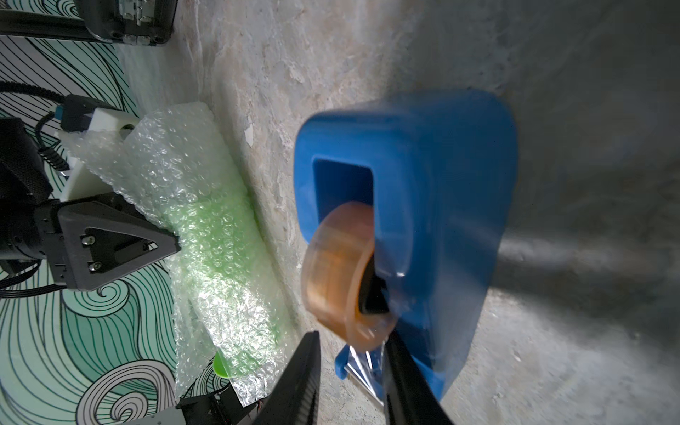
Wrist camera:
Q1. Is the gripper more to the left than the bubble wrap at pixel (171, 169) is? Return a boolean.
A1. false

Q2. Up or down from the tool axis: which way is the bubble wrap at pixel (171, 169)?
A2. It's up.

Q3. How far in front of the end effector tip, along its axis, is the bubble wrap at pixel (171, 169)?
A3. Still 0.128 m.

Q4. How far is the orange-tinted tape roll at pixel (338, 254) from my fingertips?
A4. About 0.049 m.

